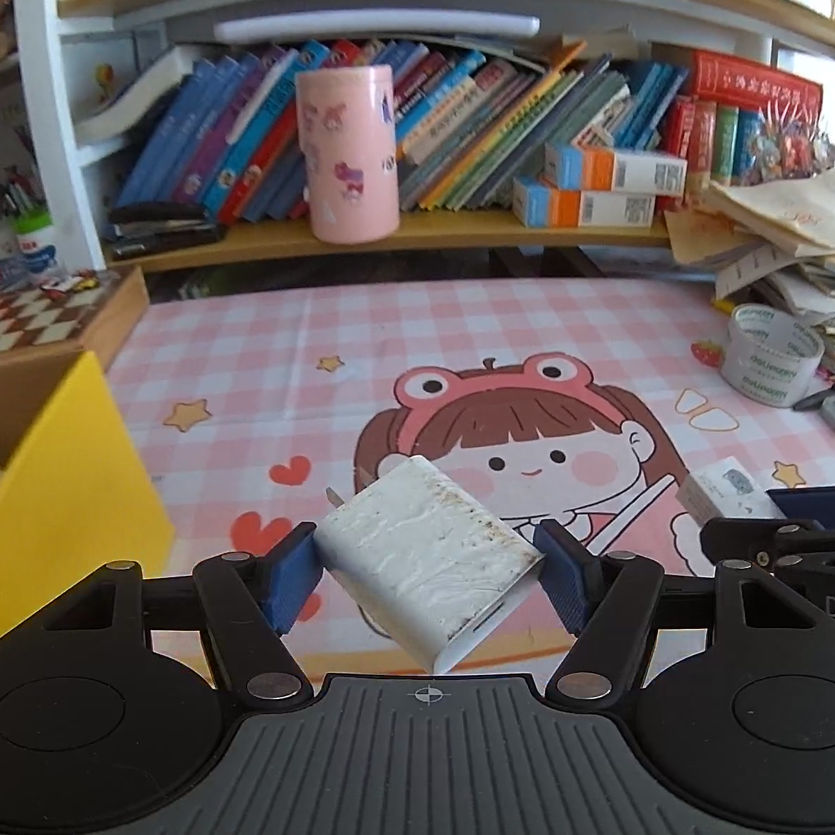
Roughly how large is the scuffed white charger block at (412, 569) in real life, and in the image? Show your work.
Actual size ≈ 4.3 cm
Edges: (364, 615), (482, 505)
Size in pixels = √((482 − 364)² + (615 − 505)²) = 161 px
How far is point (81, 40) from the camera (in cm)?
36.7
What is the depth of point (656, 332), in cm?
41.5
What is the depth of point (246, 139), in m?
0.467
